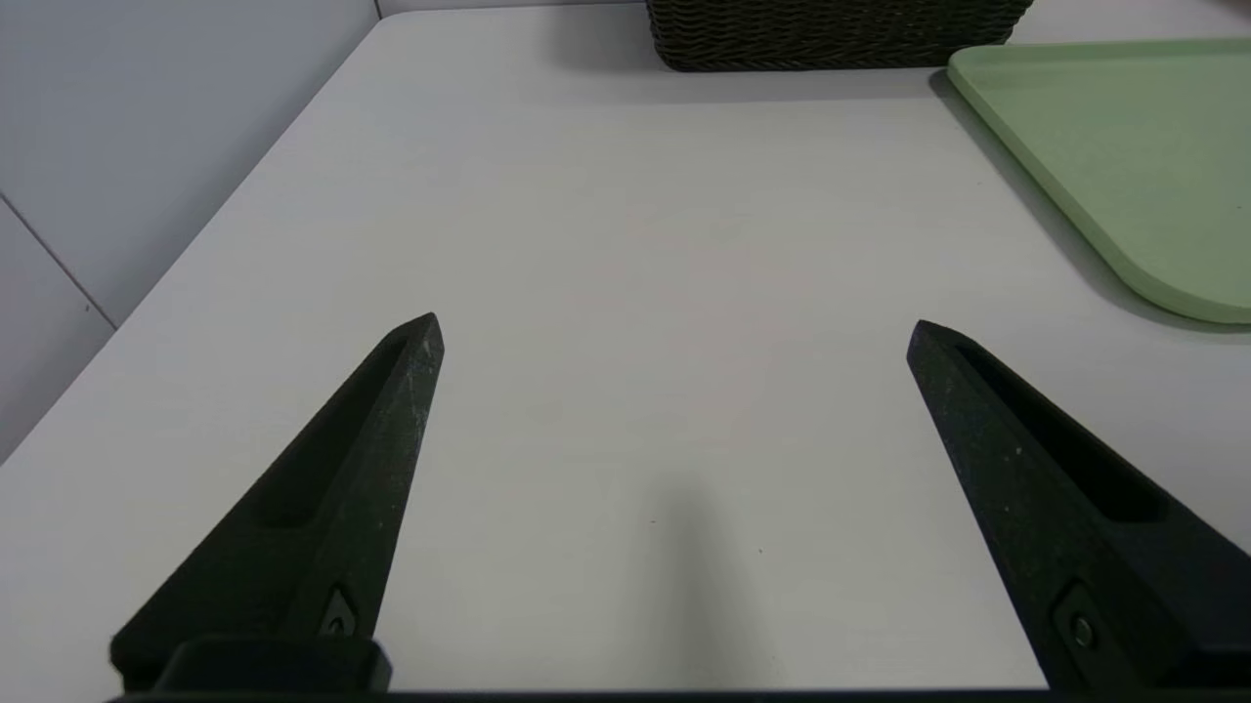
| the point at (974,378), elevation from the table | 98 mm. |
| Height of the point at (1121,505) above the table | 102 mm. |
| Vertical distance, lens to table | 173 mm. |
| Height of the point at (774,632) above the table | 0 mm. |
